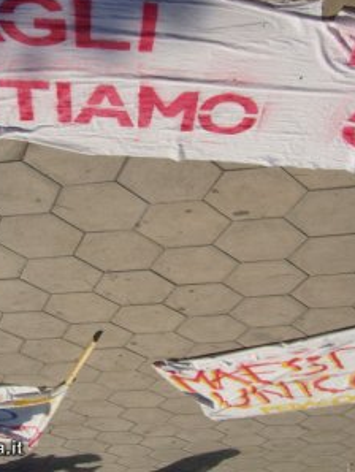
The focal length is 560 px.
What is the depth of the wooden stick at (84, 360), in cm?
228.8
